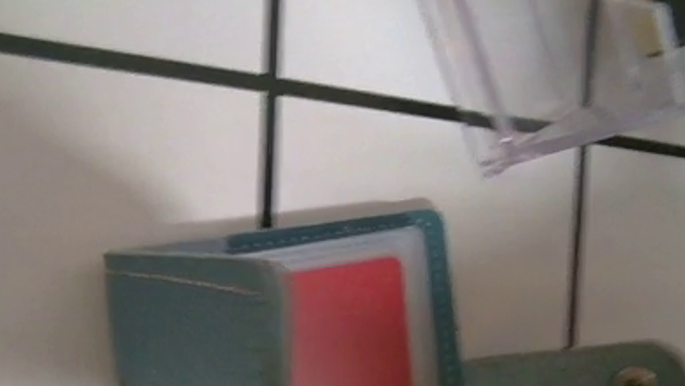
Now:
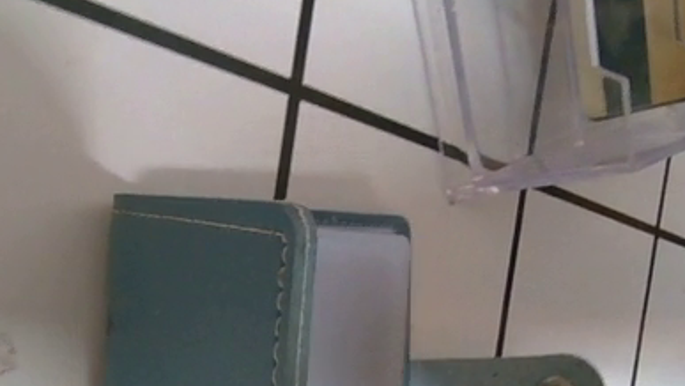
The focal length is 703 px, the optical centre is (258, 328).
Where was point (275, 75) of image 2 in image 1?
[244, 73]
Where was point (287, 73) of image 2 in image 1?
[257, 69]
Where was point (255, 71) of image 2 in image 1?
[221, 74]
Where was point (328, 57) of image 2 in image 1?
[307, 44]
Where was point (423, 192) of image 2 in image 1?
[447, 170]
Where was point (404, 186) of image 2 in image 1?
[421, 168]
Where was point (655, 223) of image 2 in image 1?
out of view
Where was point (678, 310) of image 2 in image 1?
out of view
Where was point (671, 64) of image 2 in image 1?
out of view
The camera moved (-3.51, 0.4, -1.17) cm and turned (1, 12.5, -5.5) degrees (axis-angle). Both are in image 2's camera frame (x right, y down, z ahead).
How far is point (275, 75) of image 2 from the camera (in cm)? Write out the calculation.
Match in image 1: (244, 73)
Lens distortion: small
With the camera's turn undone = (244, 73) rotated by (-1, -12.5, 5.5) degrees = (113, 73)
Parallax in x = 113 − 275 = -162 px
Pixels from centre = 113 − 258 = -145 px
Depth = (focal length × move right − pixels from centre × move ahead) / parallax = (703 × (-3.51) − (-145) × (-1.17)) / (-162) = (-2467.53 − 169.65) / (-162) = -2637.18 / (-162) = 16.3 cm
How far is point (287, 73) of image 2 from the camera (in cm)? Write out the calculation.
Match in image 1: (257, 69)
Lens distortion: small
With the camera's turn undone = (257, 69) rotated by (-1, -12.5, 5.5) degrees = (127, 71)
Parallax in x = 127 − 287 = -160 px
Pixels from centre = 127 − 258 = -131 px
Depth = (focal length × move right − pixels from centre × move ahead) / parallax = (703 × (-3.51) − (-131) × (-1.17)) / (-160) = (-2467.53 − 153.27) / (-160) = -2620.8 / (-160) = 16.4 cm
